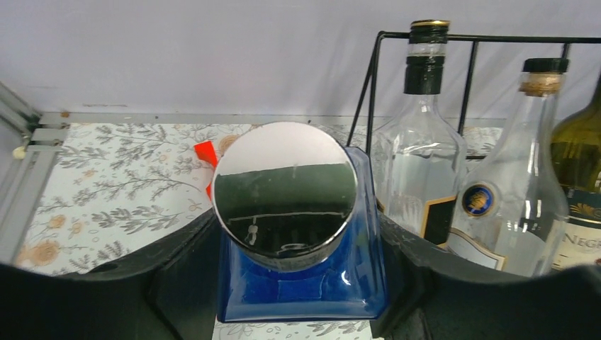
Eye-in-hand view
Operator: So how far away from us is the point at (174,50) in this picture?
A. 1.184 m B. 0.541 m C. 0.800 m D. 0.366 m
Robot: D
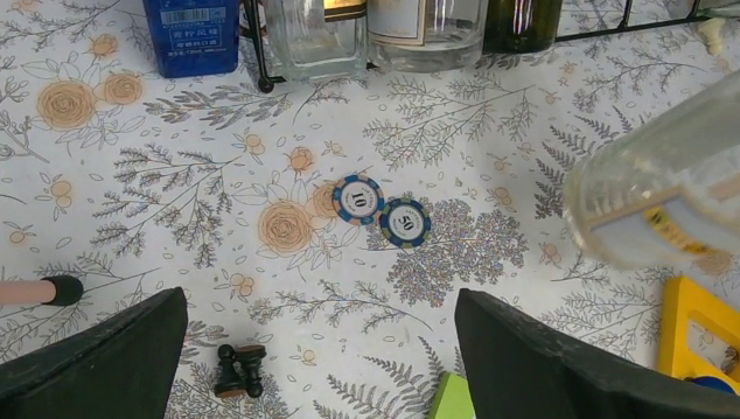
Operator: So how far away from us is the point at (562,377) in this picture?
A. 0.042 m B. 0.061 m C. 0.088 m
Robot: C
